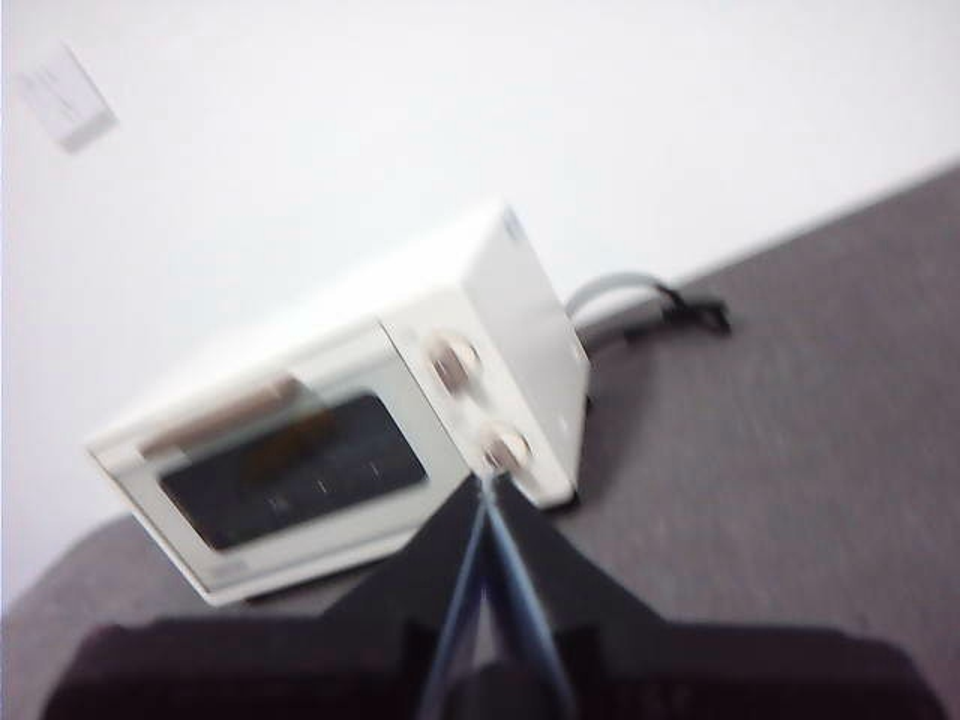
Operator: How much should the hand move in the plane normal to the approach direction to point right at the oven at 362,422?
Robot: Left 95 mm, down 151 mm
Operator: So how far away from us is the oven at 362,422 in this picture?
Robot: Roughly 494 mm
